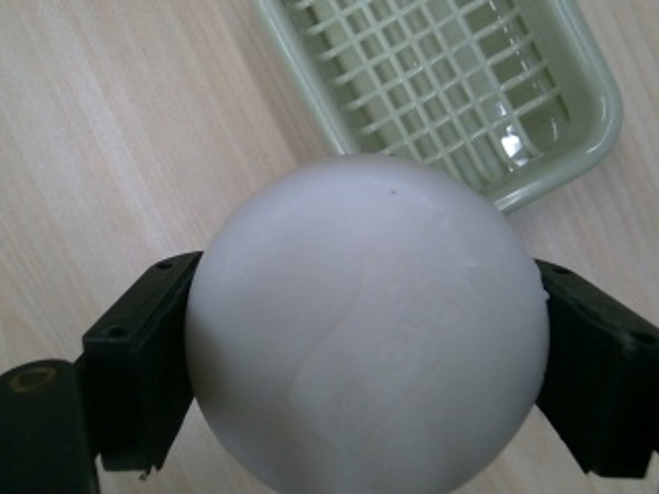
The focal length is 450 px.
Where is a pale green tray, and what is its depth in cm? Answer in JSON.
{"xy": [464, 87], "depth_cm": 15.7}
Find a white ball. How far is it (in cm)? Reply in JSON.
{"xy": [367, 313], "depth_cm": 6.9}
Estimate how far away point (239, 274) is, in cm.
7.4
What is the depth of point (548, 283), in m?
0.084
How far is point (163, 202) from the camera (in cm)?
17.5
